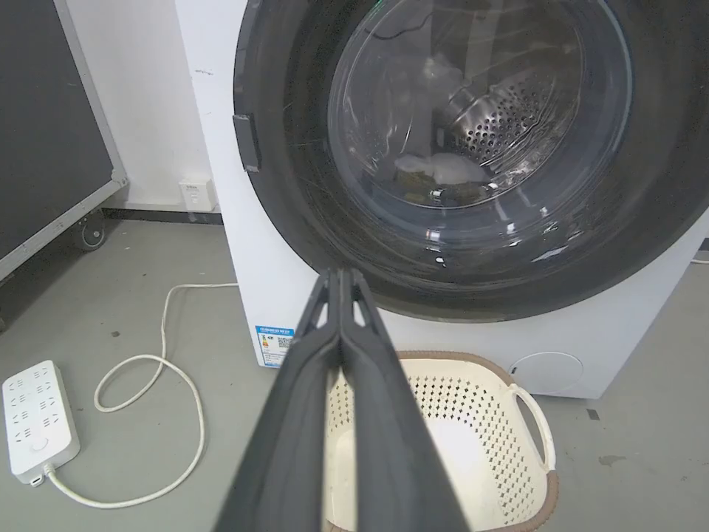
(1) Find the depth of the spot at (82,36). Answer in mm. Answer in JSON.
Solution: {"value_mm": 868}
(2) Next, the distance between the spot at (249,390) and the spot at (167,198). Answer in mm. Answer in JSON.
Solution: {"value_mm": 771}
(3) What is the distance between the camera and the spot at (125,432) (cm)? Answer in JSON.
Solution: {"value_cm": 61.5}
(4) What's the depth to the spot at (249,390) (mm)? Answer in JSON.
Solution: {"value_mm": 676}
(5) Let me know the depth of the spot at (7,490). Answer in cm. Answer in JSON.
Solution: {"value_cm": 53.2}
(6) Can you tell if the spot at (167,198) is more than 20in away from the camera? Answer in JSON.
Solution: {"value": true}
